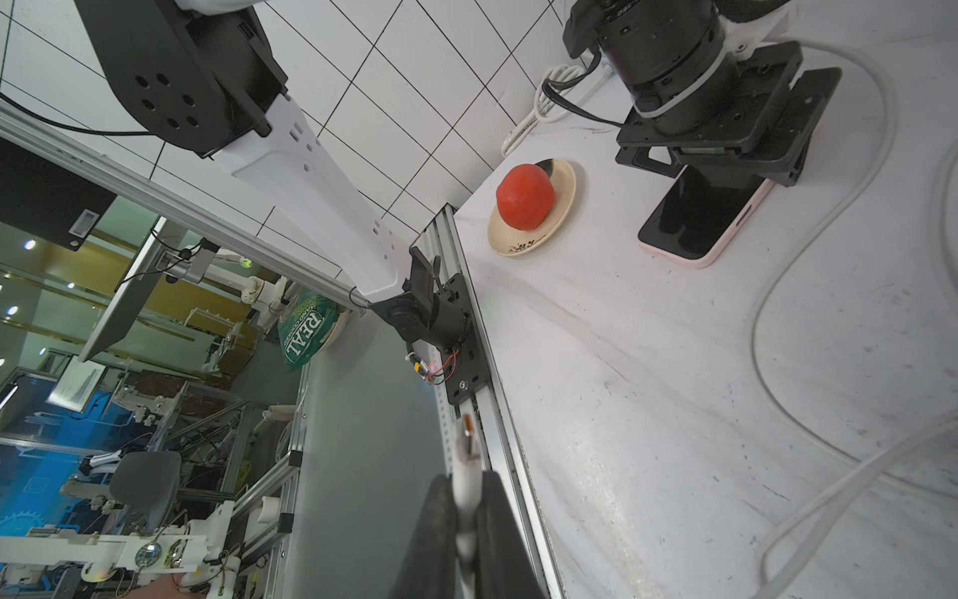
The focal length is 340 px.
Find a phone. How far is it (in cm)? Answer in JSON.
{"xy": [700, 215], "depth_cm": 31.1}
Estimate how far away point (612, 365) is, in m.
0.32
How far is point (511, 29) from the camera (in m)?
0.54
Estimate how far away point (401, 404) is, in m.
0.53
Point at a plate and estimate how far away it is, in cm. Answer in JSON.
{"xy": [510, 242], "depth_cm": 49.5}
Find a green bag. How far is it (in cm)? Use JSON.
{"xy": [311, 315], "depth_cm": 77.8}
